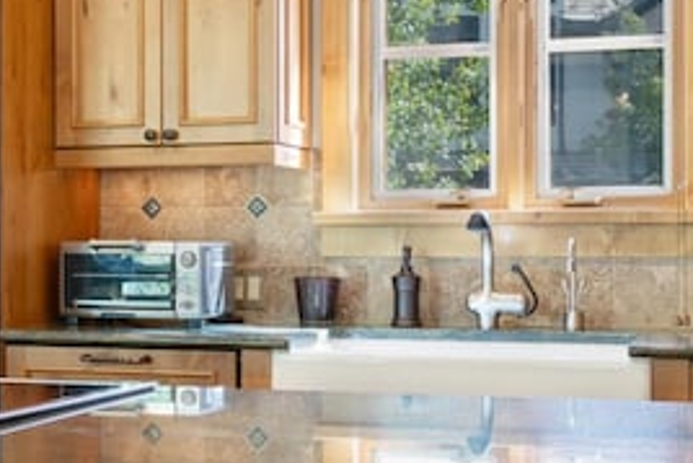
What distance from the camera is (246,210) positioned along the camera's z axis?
4526mm

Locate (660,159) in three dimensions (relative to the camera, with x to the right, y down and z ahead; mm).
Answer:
(887, -204, 4318)

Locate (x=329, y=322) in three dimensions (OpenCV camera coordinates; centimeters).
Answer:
(-5, 27, 435)

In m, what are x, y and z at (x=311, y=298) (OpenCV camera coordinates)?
(-0.10, 0.20, 4.32)

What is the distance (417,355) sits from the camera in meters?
3.87

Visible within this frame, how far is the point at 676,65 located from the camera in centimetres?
431

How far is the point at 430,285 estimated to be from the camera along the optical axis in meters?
4.39

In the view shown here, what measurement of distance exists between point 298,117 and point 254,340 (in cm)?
83

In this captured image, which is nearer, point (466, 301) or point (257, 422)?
point (257, 422)

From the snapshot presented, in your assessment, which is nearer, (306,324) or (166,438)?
(166,438)

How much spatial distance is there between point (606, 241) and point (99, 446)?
9.58 feet

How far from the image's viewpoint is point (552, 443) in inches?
63.5

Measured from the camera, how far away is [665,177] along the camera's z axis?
431 cm

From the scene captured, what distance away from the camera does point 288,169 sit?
4461mm

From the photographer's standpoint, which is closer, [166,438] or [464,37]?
[166,438]

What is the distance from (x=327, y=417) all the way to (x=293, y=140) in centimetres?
251

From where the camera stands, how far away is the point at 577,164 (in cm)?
439

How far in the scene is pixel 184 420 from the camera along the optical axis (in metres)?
1.79

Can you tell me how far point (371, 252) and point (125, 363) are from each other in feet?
3.00

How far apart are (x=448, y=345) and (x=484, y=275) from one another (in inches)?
13.9

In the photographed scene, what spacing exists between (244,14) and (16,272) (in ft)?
3.18
